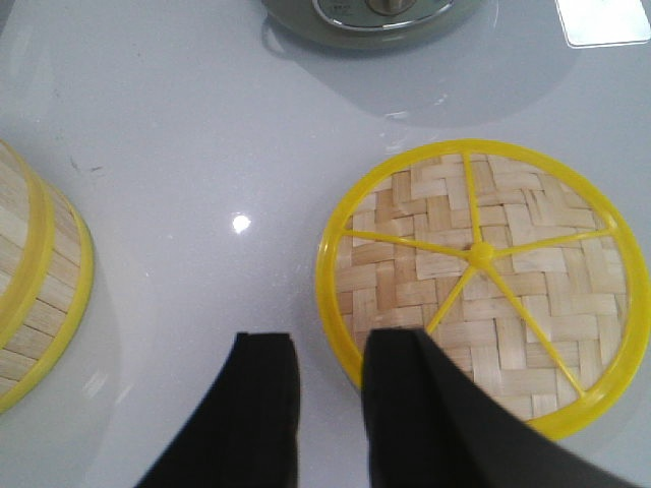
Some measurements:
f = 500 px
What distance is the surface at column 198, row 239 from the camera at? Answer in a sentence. It's roughly 0.401 m from the lens.
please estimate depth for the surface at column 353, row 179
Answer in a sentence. I'd say 0.412 m.
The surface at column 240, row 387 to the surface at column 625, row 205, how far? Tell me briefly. Best guess: 0.377 m.
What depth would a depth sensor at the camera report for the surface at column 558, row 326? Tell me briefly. 0.311 m or so.
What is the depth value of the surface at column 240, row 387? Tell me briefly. 0.090 m, roughly.
